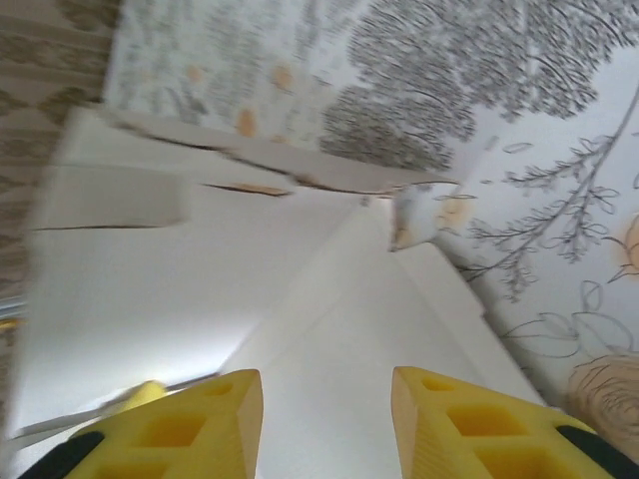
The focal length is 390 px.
Q: Estimate depth: the spot at pixel (499, 255).
A: Around 15.1cm.
Q: Work out how far the white panel seen at (329, 329) is from the camera's viewpoint.
A: Around 22.6cm.
Q: distance from camera to the spot at pixel (504, 390)?
A: Around 15.7cm.
Q: Say how far the spot at pixel (499, 255) is from the white panel seen at (329, 329).
A: Around 10.9cm.
Q: Give the depth of the spot at pixel (393, 124) relative to the camera.
A: Around 17.6cm.
Q: Could you work out the distance between the spot at pixel (43, 120) and the spot at pixel (464, 351)?
A: Around 52.1cm.
Q: please estimate depth for the spot at pixel (43, 120)
A: Around 45.5cm.
